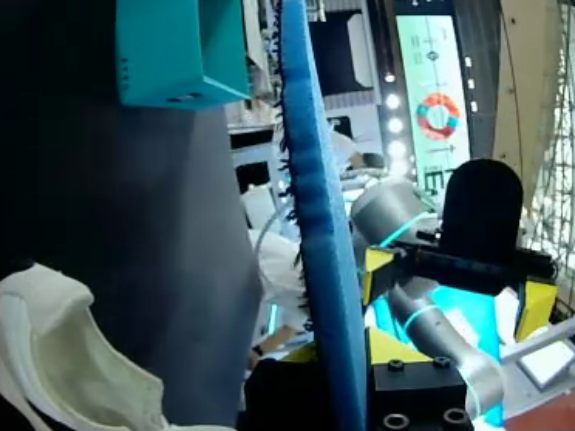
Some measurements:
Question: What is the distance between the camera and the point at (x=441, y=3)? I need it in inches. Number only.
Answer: 217.2

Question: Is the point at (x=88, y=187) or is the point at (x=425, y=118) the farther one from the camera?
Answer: point at (x=425, y=118)

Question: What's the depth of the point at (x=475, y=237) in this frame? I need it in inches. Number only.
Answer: 8.9

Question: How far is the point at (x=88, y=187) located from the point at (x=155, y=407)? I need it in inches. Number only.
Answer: 10.0

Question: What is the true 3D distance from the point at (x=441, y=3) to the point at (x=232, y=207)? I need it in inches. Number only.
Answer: 287.9

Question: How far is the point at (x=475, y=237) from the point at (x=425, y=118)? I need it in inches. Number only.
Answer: 271.4

